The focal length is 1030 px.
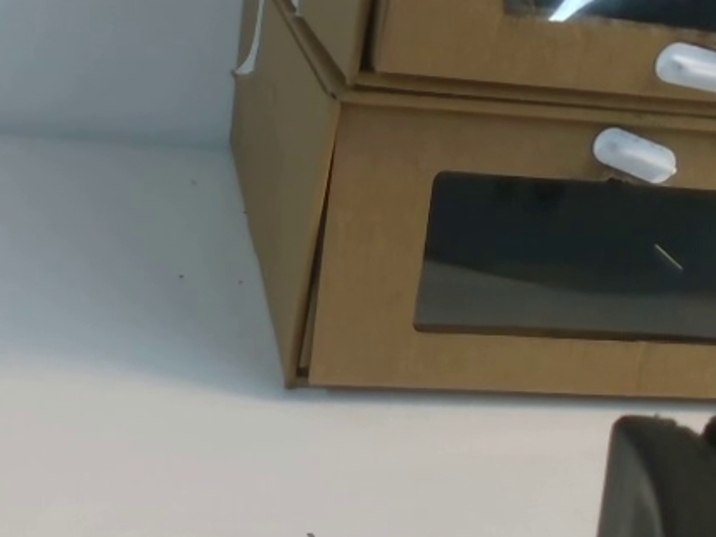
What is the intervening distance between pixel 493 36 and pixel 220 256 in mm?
265

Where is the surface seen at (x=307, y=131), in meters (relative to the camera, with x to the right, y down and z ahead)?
(-0.023, -0.062, 0.465)

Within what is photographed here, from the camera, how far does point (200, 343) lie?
0.52 metres

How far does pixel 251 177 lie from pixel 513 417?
0.23 m

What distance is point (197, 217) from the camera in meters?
0.66

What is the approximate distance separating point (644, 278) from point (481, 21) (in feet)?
0.53

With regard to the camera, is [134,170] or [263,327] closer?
[263,327]

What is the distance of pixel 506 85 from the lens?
417 mm

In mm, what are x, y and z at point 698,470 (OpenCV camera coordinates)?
(29, 17, 91)

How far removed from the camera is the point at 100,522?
396mm

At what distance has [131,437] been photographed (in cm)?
44.4

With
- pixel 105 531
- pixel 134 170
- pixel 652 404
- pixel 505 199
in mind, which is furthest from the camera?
pixel 134 170

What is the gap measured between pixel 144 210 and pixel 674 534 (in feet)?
1.95

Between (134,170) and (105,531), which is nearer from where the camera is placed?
(105,531)

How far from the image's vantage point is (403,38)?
392 mm

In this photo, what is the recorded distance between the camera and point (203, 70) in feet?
2.42

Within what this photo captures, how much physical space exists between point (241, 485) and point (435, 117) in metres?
0.17

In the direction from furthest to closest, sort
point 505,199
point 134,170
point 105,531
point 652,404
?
point 134,170 > point 652,404 > point 505,199 > point 105,531

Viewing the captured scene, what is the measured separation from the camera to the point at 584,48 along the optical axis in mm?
407

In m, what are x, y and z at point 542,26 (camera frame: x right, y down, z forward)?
(0.070, -0.093, 0.401)

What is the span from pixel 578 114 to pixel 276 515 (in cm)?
20.4

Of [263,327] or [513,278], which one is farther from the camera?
[263,327]

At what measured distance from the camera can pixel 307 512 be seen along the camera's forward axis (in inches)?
16.49
